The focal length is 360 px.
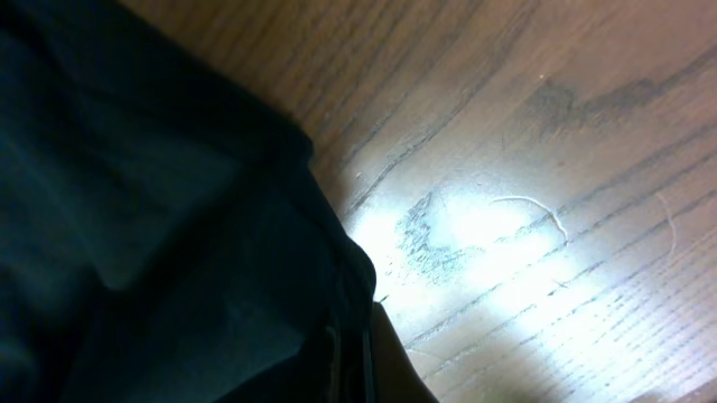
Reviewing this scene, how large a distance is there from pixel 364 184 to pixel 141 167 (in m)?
0.081

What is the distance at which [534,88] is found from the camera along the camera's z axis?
12.3 cm

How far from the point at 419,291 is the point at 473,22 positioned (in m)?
0.104

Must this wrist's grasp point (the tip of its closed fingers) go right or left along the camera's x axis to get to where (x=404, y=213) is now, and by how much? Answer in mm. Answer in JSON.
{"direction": "right", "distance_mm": 19}

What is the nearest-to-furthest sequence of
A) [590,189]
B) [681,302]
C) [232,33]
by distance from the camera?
[232,33]
[590,189]
[681,302]

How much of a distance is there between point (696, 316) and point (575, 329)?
0.054 meters

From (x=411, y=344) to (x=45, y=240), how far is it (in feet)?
0.511

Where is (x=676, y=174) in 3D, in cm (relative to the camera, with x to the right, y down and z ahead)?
(12.2, -1.0, 13.6)

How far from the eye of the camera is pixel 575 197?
13.9 cm

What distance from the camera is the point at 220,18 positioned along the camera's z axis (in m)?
0.113

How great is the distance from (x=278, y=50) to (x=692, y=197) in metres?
0.165

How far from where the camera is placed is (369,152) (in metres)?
0.131

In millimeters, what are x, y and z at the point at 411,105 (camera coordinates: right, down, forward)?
(19, -32, 125)

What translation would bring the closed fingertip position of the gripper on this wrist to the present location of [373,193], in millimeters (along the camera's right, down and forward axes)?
(7, -37, 42)

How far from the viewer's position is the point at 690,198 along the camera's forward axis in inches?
5.53

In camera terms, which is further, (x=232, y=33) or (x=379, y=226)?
(x=379, y=226)

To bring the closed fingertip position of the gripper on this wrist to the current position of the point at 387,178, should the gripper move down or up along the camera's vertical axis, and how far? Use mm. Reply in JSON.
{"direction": "up", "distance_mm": 43}

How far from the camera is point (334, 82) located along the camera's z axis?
12.2 centimetres

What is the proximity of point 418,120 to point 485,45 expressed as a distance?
0.032 meters

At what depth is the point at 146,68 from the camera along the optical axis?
119 millimetres

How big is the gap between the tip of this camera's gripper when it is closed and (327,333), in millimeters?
17

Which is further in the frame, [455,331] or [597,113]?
[455,331]

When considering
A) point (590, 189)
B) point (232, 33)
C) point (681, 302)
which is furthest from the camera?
point (681, 302)

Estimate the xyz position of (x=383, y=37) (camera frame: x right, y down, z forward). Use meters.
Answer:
(0.009, -0.052, 0.116)

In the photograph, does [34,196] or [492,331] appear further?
[492,331]

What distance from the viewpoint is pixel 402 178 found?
0.135 meters

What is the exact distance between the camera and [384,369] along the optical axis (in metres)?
0.064
